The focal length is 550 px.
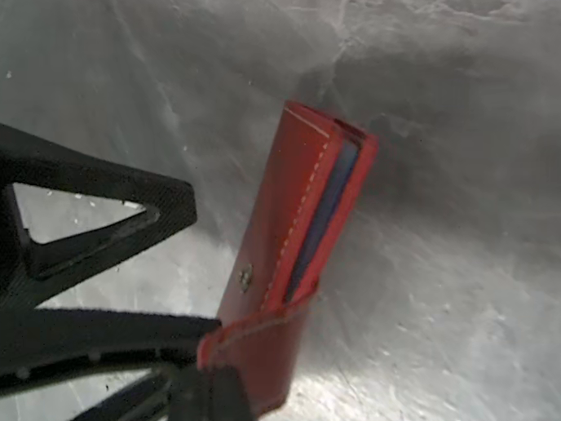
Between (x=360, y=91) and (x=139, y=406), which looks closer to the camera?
(x=139, y=406)

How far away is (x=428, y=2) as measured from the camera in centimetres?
19.6

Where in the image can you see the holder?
(298, 219)

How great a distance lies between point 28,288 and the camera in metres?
0.177

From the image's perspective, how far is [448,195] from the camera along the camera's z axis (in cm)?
19.8

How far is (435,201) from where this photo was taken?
20.0 centimetres

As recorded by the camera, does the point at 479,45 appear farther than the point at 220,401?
Yes

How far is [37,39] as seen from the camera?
291 mm

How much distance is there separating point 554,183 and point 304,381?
4.23 inches

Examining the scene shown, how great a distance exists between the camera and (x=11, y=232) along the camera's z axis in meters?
0.169

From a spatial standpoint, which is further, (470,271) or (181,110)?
(181,110)

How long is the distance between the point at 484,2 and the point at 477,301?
0.092 meters

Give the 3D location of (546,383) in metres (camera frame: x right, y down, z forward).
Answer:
(0.076, 0.045, 0.190)

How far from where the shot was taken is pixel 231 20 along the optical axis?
0.233 meters

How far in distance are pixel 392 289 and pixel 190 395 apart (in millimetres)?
128

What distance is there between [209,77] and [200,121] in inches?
0.75

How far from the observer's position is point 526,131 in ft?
0.611

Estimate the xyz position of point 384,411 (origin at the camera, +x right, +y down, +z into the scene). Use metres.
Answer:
(0.033, 0.061, 0.211)
